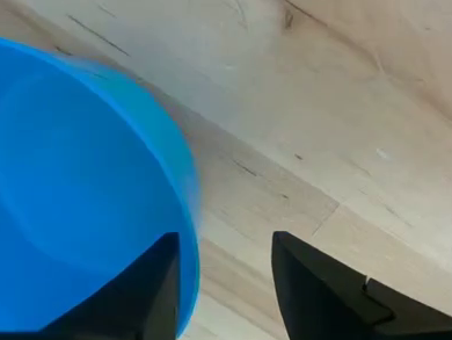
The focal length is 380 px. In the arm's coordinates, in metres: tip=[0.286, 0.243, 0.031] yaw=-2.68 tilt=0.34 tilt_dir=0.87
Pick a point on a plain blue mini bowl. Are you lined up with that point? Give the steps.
Plain blue mini bowl: pixel (15, 202)
Spot straight below the gripper: (259, 195)
Error right in the picture ≈ -0.108 m
Error up in the picture ≈ -0.015 m
Picture right, in the arm's axes = (cos(yaw), sin(yaw)) = (cos(-2.68), sin(-2.68)) = (-0.895, -0.445)
Picture up, in the arm's axes = (-sin(yaw), cos(yaw)) = (0.445, -0.895)
Move = error right · picture right + error up · picture up = -0.108 · (-0.895, -0.445) + (-0.015) · (0.445, -0.895) = (0.090, 0.061) m
Goal = tip + move = (0.286, 0.243) + (0.090, 0.061) = (0.376, 0.304) m
Distance to move = √(0.090² + 0.061²) = 0.109 m
Lined up (within 0.02 m)? 0.109 ≥ 0.02, so no
